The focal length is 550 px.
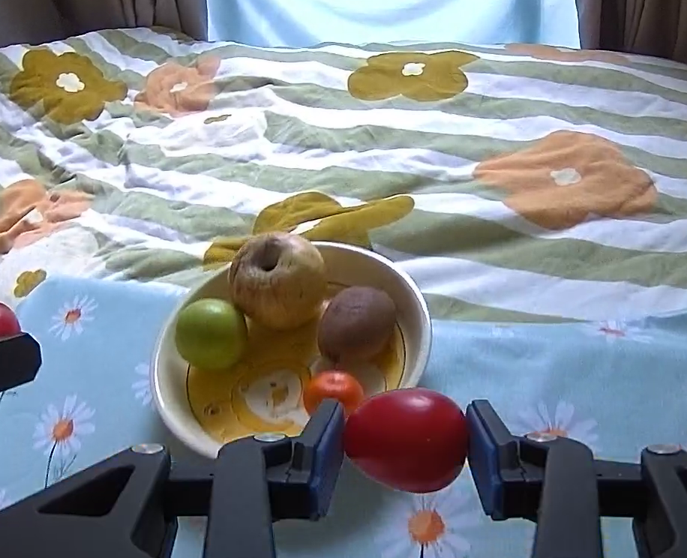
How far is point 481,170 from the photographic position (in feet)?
2.833

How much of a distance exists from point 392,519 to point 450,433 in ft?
0.686

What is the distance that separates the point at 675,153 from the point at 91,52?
4.762ft

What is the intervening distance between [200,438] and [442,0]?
1.461 meters

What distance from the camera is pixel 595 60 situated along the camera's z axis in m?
1.107

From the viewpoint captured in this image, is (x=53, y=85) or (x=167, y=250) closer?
(x=167, y=250)

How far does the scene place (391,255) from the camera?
740 mm

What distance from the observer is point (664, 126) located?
895mm

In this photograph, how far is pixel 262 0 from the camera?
157.8 centimetres

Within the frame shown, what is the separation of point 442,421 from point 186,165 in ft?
3.258

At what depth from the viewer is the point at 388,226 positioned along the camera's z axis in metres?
0.759

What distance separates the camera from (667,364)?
0.347 m

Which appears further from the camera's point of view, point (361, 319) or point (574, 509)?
point (361, 319)

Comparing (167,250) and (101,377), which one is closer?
(101,377)

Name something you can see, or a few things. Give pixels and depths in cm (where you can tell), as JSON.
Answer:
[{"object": "red pear-shaped fruit", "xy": [407, 439], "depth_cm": 12.7}, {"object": "blue daisy cloth", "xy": [619, 390], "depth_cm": 34.2}, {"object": "small orange fruit", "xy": [334, 391]}, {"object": "green fruit", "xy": [211, 334], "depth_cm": 37.9}, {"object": "wrinkled yellow apple", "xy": [278, 281], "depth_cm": 38.5}, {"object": "cream bowl", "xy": [417, 300], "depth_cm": 38.7}]

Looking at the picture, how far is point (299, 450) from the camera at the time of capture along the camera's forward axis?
0.107m

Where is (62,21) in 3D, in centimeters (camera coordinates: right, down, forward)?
(-95.6, -84.6, 155.4)

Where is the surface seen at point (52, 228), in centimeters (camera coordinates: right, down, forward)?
(-55.2, -9.4, 95.2)
